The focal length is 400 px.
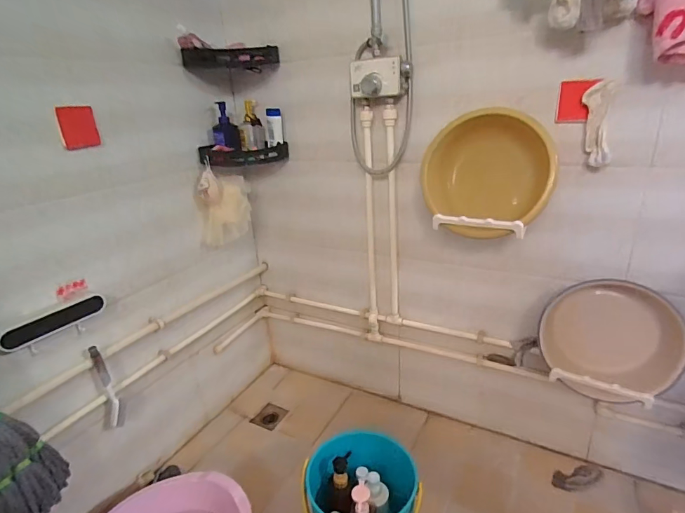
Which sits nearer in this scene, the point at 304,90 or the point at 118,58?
the point at 118,58

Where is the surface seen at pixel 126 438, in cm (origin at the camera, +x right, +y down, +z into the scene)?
(-58.8, 49.6, 109.1)

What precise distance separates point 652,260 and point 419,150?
0.636 metres

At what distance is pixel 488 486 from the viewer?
114.9 cm

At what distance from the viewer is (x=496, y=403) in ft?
4.247

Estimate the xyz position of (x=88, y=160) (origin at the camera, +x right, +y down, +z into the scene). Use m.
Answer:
(-0.650, -0.245, 1.023)

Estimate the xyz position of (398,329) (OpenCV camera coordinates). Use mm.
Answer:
(191, 248, 1368)

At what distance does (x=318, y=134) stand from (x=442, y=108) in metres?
0.391

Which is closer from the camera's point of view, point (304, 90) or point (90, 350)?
point (90, 350)

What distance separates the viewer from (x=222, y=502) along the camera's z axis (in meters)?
1.020

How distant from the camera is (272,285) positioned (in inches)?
63.98

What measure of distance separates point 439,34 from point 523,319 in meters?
0.804

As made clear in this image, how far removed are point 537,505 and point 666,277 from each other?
709 millimetres

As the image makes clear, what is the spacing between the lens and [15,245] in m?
0.860

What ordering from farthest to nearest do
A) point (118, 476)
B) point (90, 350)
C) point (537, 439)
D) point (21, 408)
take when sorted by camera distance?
point (537, 439), point (118, 476), point (90, 350), point (21, 408)

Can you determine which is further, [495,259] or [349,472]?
[495,259]

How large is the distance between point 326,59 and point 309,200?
0.439 metres

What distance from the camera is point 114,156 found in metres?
1.071

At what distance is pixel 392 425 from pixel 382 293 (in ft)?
1.437

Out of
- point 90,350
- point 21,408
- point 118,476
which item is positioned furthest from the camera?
point 118,476

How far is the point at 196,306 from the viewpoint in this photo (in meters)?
1.315

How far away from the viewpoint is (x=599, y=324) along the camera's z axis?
3.411 ft

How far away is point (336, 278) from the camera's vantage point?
55.98 inches
